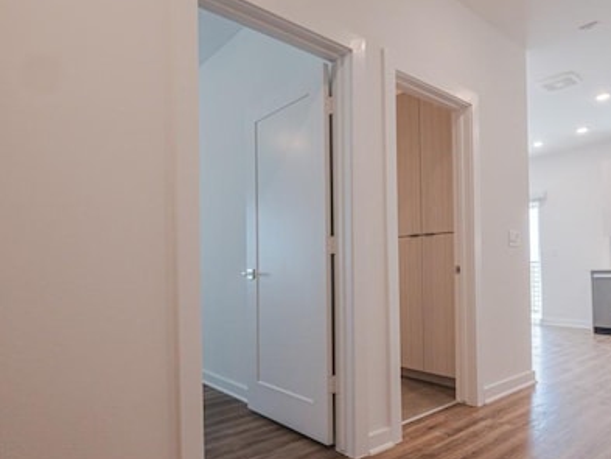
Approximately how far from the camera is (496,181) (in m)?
3.25

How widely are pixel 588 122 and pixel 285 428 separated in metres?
5.76

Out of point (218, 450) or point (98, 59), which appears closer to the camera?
point (98, 59)

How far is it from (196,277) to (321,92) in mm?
1306

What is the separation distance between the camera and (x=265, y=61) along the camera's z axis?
10.2 feet

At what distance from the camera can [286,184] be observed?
265 centimetres

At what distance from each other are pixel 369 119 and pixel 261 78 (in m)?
1.10

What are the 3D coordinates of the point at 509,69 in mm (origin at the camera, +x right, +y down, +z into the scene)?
(1647, -1270, 3574)

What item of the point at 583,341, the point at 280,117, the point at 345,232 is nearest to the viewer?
the point at 345,232

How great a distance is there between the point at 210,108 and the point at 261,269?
70.3 inches

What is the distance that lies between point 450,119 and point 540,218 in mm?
4789

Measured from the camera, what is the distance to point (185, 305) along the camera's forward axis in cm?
159

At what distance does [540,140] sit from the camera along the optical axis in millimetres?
6636

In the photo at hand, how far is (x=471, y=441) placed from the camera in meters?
2.30

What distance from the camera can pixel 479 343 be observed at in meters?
2.92

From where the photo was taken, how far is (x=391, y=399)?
2273 millimetres

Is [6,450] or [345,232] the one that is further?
[345,232]

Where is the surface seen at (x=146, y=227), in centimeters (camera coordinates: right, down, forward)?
(-56, 0, 155)

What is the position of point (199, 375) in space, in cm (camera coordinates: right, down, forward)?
(-40, 57, 160)

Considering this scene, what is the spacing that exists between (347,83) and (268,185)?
0.85 meters

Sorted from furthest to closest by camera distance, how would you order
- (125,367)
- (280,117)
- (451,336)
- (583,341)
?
(583,341)
(451,336)
(280,117)
(125,367)

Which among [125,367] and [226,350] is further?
[226,350]

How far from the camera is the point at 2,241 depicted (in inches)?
50.3
